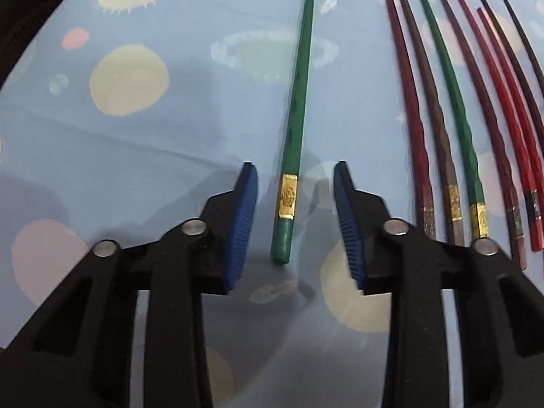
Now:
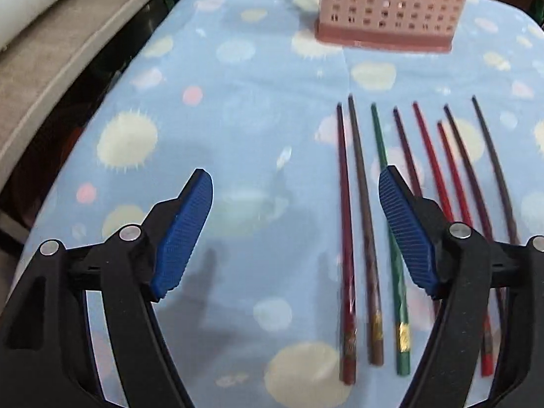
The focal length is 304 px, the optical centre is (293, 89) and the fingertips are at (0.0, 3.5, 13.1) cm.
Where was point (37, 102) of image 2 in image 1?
out of view
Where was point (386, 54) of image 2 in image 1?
out of view
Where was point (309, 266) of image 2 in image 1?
[371, 122]
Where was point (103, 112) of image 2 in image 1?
out of view
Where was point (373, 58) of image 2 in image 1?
out of view
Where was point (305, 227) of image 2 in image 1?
[362, 77]
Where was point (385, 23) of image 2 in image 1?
out of view
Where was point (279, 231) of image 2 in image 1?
[332, 76]
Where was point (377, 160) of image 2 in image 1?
[427, 24]
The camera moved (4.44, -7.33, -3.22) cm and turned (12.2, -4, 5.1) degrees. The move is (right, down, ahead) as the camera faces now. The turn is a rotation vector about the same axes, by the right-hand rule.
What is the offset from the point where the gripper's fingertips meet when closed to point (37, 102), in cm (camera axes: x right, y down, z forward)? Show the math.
Same point in image 1: out of view, so can't triangulate
Estimated depth: about 18.9 cm
Right of the camera: about -21.8 cm
Down from the camera: about 1.1 cm
Offset = (right, down, depth) - fingertips = (-21.8, 1.1, 18.9) - (0.0, 3.5, 13.1) = (-21.8, -2.4, 5.8) cm
Between the fingers? no
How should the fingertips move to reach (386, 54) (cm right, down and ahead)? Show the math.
Same point in image 1: out of view, so can't triangulate
Estimated depth: about 35.1 cm
Right of the camera: about 11.1 cm
Down from the camera: about -4.3 cm
Offset = (right, down, depth) - fingertips = (11.1, -4.3, 35.1) - (0.0, 3.5, 13.1) = (11.1, -7.8, 22.0) cm
Between the fingers? no
